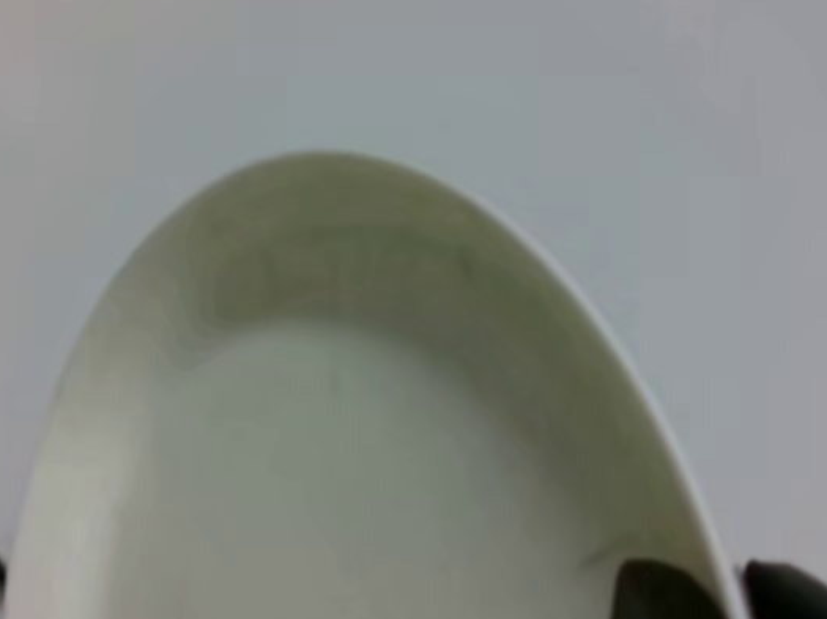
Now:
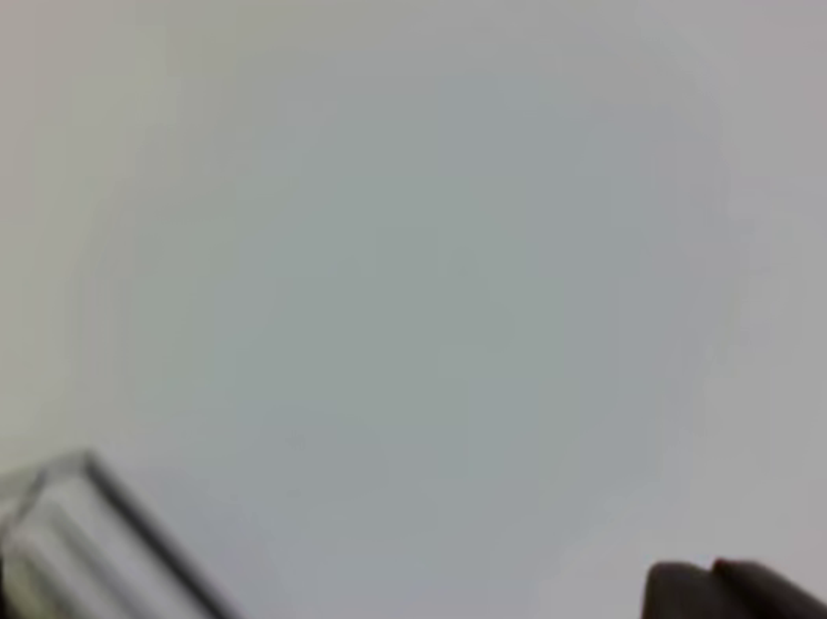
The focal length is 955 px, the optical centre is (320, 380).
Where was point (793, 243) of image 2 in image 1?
[803, 280]
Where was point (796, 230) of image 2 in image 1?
[806, 265]
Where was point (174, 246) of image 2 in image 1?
[85, 313]
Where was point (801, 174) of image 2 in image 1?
[806, 200]
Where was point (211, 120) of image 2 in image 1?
[128, 169]
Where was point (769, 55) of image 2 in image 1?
[760, 69]
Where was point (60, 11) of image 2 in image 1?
out of view
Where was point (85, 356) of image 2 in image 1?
out of view
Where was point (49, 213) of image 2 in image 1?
out of view
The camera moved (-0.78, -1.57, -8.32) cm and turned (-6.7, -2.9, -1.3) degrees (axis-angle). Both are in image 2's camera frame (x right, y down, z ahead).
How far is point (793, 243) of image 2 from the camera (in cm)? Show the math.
Same point in image 1: (803, 280)
Lens distortion: small
Without the rotation = (803, 280) rotated by (6.7, 2.9, 1.3) degrees = (879, 173)
Disparity in x = 879 - 793 = 86 px
Pixels from centre = 879 - 320 = 559 px
Depth = (focal length × move right - pixels from centre × move ahead) / disparity = (955 × (-0.78) - 559 × (-8.32)) / 86 = (-744.9 - (-4650.88)) / 86 = 3905.98 / 86 = 45.4 cm
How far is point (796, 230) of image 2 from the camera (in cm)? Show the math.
Same point in image 1: (806, 265)
Lens distortion: small
Without the rotation = (806, 265) rotated by (6.7, 2.9, 1.3) degrees = (884, 157)
Disparity in x = 884 - 796 = 88 px
Pixels from centre = 884 - 320 = 564 px
Depth = (focal length × move right - pixels from centre × move ahead) / disparity = (955 × (-0.78) - 564 × (-8.32)) / 88 = (-744.9 - (-4692.48)) / 88 = 3947.58 / 88 = 44.9 cm
